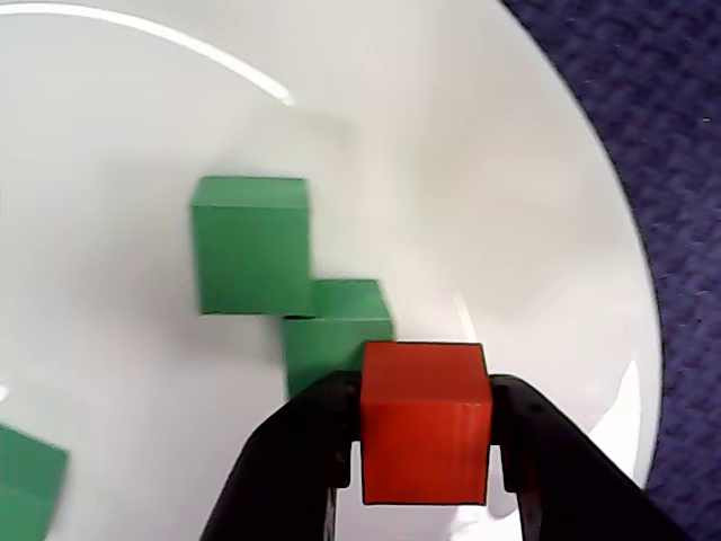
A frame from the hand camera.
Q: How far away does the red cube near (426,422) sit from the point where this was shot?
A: 10.6 cm
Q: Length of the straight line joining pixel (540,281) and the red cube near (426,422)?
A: 5.2 cm
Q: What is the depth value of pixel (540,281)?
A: 14.3 cm
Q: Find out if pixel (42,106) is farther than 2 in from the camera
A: yes
